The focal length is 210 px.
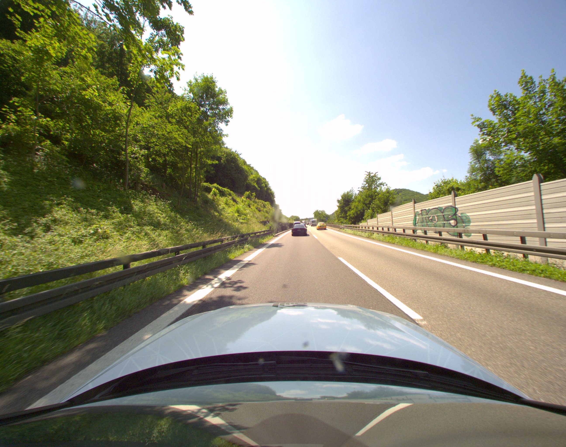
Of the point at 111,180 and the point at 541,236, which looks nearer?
the point at 541,236

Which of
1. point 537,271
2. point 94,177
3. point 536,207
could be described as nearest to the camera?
point 537,271

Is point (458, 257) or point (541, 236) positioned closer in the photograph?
point (541, 236)

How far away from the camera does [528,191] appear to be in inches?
316

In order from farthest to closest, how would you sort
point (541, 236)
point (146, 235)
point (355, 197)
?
point (355, 197) > point (146, 235) > point (541, 236)

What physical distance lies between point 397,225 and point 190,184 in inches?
772

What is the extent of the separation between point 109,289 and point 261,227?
2118 cm

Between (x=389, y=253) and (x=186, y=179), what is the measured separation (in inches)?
725

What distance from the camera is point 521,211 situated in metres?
8.31

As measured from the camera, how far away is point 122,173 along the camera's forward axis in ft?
55.8

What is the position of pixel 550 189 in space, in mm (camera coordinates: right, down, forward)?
(9137, -1121, 7343)

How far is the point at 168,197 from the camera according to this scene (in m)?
17.7

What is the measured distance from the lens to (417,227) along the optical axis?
13.0 m

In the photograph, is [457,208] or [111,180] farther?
[111,180]

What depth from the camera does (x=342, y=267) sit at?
7.20 metres

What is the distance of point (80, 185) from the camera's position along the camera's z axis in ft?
39.5

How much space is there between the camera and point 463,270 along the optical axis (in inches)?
257

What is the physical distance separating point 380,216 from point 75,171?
2544 cm

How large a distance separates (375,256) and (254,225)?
1319 centimetres

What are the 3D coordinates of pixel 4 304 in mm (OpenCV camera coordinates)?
(-3858, 1107, 2896)

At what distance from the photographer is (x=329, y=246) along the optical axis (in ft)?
43.6

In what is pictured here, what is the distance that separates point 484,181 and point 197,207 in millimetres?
21047

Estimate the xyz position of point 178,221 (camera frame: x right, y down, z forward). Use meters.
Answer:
(-7.29, -0.03, 14.28)
